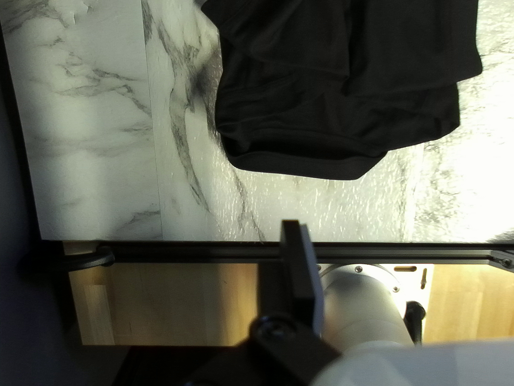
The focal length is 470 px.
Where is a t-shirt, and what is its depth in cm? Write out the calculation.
Position in the image: (348, 64)
Opposite edges: (218, 86), (456, 86)
Span in the image = 456 - 218 = 238 px
Real span ~ 24.8 cm
Depth = focal length * real span / span in the image = 470 * 24.8 / 238 = 49.0 cm
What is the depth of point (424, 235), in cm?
57.5
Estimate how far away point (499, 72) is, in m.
0.498
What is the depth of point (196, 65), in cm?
51.5
